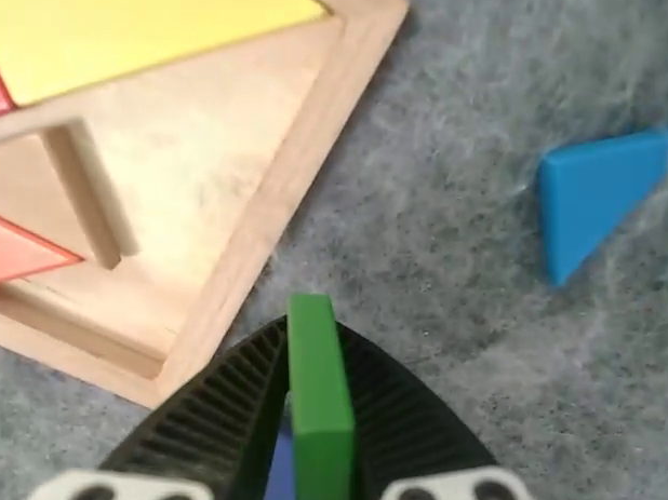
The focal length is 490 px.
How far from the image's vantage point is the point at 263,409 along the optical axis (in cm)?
9.8

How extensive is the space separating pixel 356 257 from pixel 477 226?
0.109 ft

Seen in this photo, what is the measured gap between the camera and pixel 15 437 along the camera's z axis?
6.10 inches

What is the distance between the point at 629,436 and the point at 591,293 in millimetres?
56

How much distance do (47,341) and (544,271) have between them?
0.447 feet

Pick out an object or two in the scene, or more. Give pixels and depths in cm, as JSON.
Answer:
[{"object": "blue triangle", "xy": [590, 203], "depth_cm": 12.0}]

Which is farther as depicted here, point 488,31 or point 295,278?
point 295,278

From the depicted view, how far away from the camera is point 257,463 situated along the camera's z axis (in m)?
0.094

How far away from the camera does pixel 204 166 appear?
120 millimetres

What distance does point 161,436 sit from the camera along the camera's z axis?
0.284 ft

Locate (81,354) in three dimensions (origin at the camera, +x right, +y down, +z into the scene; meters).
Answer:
(-0.069, 0.029, 0.134)

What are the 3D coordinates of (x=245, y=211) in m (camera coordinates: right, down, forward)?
(-0.022, -0.010, 0.122)

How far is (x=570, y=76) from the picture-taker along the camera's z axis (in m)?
0.116

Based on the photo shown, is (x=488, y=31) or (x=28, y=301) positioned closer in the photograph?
(x=488, y=31)

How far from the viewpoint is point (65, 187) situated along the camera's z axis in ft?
0.382

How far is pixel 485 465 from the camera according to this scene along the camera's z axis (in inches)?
3.20

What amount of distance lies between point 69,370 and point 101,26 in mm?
90
